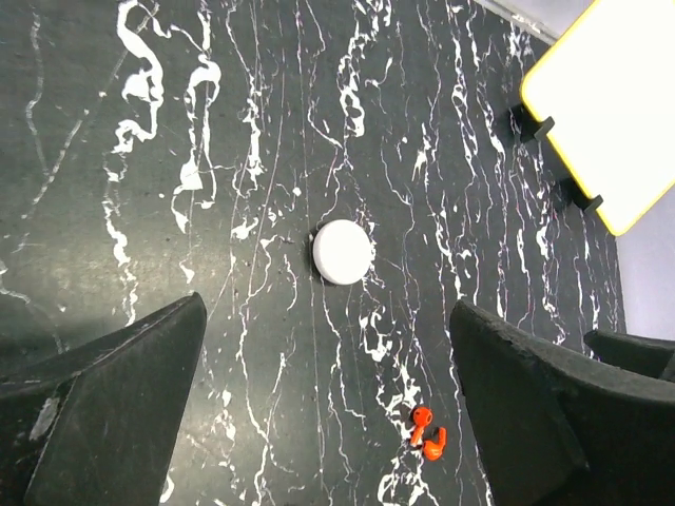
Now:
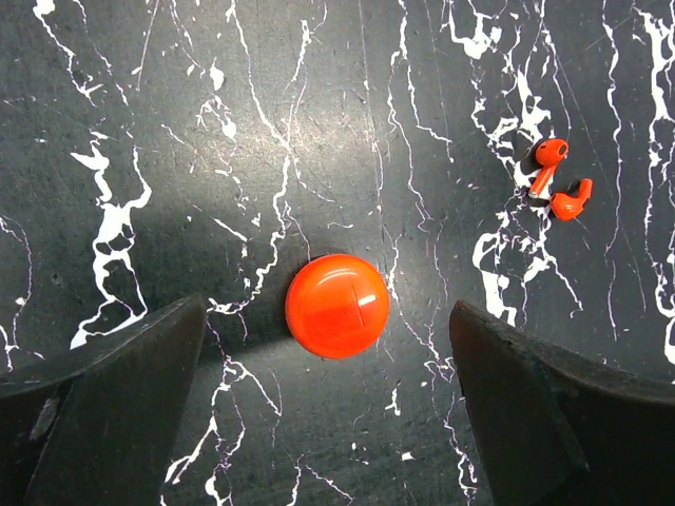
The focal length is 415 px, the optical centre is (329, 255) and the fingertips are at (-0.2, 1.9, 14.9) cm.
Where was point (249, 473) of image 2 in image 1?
out of view
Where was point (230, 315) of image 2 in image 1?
out of view
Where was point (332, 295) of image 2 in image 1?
out of view
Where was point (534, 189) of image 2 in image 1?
[413, 440]
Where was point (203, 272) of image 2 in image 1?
out of view
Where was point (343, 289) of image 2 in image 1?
out of view
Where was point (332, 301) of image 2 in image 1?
out of view
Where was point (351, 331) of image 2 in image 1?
out of view
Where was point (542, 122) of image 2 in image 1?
[416, 394]
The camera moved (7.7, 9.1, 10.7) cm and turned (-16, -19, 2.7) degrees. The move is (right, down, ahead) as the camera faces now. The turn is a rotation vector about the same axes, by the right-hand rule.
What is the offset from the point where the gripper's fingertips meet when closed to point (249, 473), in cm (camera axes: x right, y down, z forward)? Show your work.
In image 1: out of view, so can't triangulate
Depth by eye ~ 20.6 cm
Right of the camera = (x - centre x) * depth / focal length = (249 - 329) * 20.6 / 415 = -4.0 cm
Down from the camera = (y - centre y) * depth / focal length = (473 - 255) * 20.6 / 415 = 10.8 cm
From the fingertips = (right, down, depth) - fingertips = (-4.0, 10.8, 20.6) - (-0.2, 1.9, 14.9) = (-3.8, 8.9, 5.7) cm
Between the fingers? no
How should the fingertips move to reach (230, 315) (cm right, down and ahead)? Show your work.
In image 1: out of view, so can't triangulate
Depth by eye ~ 19.3 cm
Right of the camera = (x - centre x) * depth / focal length = (230 - 329) * 19.3 / 415 = -4.6 cm
Down from the camera = (y - centre y) * depth / focal length = (315 - 255) * 19.3 / 415 = 2.8 cm
From the fingertips = (right, down, depth) - fingertips = (-4.6, 2.8, 19.3) - (-0.2, 1.9, 14.9) = (-4.4, 0.9, 4.4) cm
Between the fingers? no
